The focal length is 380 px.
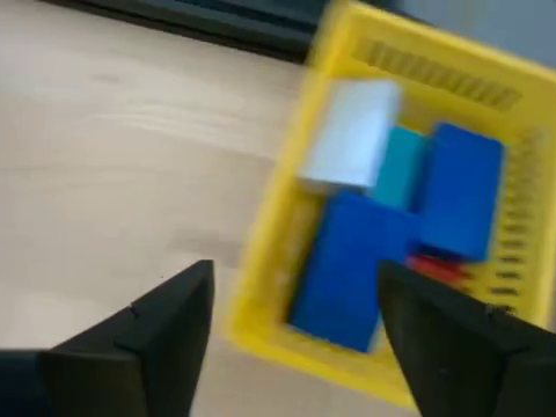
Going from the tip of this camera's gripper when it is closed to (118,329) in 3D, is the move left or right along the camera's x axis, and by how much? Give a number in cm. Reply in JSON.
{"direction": "left", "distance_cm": 3.3}

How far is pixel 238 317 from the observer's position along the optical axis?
0.134 m

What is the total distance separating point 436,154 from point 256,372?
0.132 meters

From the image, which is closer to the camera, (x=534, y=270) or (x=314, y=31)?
(x=534, y=270)

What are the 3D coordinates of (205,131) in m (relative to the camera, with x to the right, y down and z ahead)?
(-0.040, -0.042, 0.206)

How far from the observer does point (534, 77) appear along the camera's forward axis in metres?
0.168

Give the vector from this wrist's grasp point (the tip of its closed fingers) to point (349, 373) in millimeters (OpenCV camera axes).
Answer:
(21, 41, 31)

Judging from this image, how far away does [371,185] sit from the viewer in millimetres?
160

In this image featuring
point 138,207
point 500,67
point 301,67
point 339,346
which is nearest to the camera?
point 339,346

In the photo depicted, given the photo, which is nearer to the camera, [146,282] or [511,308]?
[511,308]

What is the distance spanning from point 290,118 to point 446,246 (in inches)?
4.09

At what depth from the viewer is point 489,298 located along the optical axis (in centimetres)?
16.5

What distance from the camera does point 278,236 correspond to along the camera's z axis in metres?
0.158

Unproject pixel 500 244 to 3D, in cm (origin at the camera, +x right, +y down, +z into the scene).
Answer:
(9.7, 1.6, 17.0)

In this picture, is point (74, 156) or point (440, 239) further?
point (74, 156)

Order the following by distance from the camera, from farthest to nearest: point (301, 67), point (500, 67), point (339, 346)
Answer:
point (301, 67) > point (500, 67) > point (339, 346)

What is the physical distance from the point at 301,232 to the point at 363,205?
0.102 ft

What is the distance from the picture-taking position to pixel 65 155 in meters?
0.195

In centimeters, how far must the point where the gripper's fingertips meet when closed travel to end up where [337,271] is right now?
4.5

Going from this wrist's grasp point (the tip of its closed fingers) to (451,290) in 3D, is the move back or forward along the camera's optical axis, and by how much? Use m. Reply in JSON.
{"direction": "back", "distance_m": 0.025}

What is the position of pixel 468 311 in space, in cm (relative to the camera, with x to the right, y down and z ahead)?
(3.6, 2.0, 7.4)

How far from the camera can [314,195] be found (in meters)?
0.175

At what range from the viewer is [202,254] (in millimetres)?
191

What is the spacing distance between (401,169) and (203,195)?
0.099 meters

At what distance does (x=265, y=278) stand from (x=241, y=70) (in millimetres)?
126

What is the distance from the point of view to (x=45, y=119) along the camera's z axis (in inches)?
7.82

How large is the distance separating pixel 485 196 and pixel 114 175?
182 millimetres
